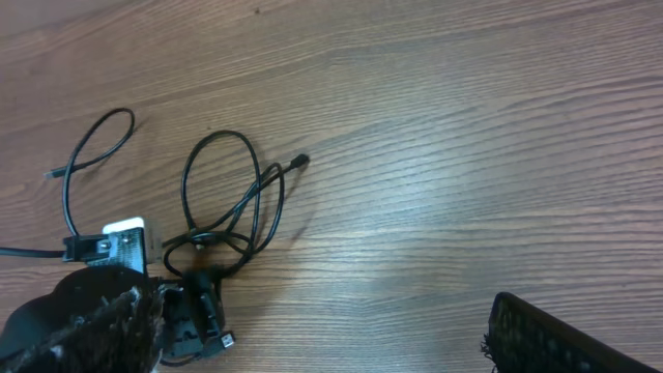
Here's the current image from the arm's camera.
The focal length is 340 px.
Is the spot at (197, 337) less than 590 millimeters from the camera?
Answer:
Yep.
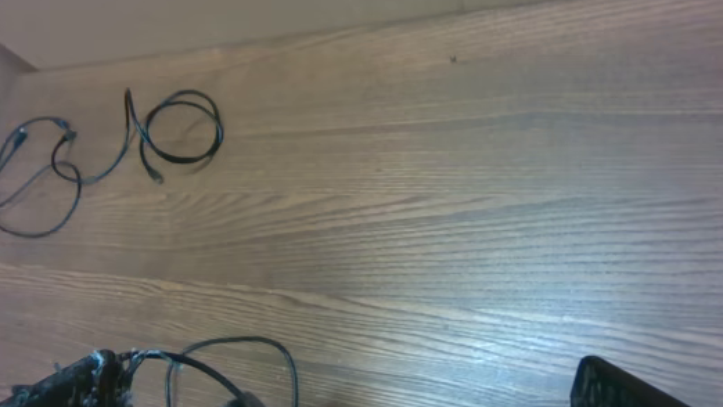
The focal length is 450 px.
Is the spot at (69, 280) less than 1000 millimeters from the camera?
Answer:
Yep.
